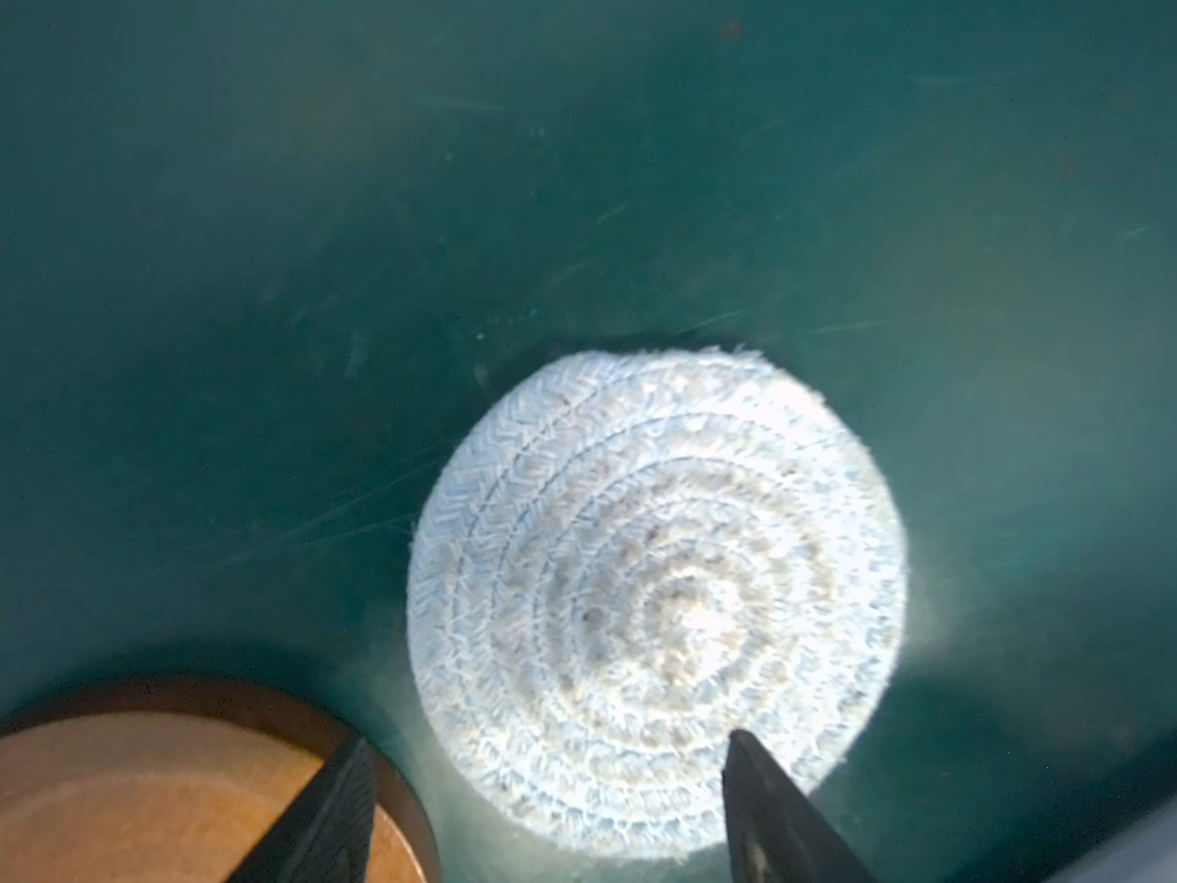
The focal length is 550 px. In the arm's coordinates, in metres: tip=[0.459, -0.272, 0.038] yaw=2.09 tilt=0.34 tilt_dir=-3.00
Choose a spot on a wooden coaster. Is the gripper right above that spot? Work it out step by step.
Wooden coaster: at (139, 782)
Where the gripper would land: (527, 688)
Gap right in the image ≈ -0.074 m
Gap up in the image ≈ -0.010 m
Image right, in the arm's axes = (cos(yaw), sin(yaw)) = (cos(2.09), sin(2.09)) = (-0.496, 0.868)
Image up, in the arm's axes = (-sin(yaw), cos(yaw)) = (-0.868, -0.496)
Move = gap right · image right + gap up · image up = -0.074 · (-0.496, 0.868) + (-0.010) · (-0.868, -0.496) = (0.045, -0.059) m
Goal = tip + move = (0.459, -0.272) + (0.045, -0.059) = (0.504, -0.331) m
Length of the move = √(0.045² + (-0.059)²) = 0.074 m
Lined up (within 0.02 m)? 0.074 ≥ 0.02, so no
